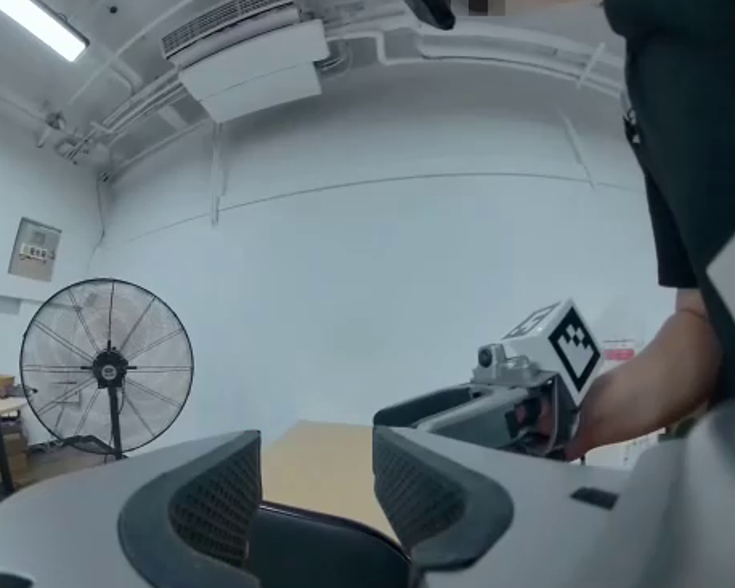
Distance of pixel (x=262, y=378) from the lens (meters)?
approximately 1.314 m
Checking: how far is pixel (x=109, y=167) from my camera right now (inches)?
approximately 67.6 in
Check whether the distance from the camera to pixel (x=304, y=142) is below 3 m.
yes
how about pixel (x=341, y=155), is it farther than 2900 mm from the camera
no
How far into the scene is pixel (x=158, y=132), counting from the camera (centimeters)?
approximately 175.0 cm
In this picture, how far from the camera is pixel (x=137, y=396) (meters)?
approximately 0.728 m
